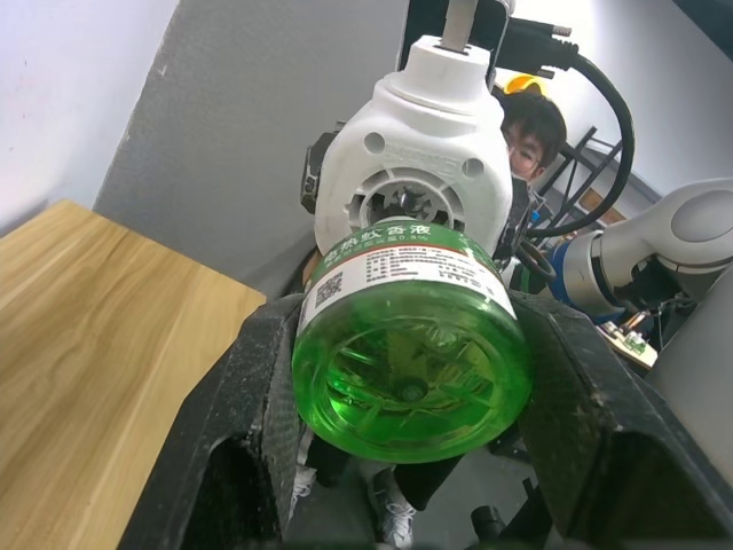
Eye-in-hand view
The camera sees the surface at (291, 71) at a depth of 697 millimetres.
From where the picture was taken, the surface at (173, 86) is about 691 millimetres away.
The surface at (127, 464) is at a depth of 342 millimetres.
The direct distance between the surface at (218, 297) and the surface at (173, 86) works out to 352 millimetres.
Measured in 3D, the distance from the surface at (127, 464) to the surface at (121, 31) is 477 millimetres.
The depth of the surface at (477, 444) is 91 millimetres.
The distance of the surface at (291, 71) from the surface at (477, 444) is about 707 millimetres.
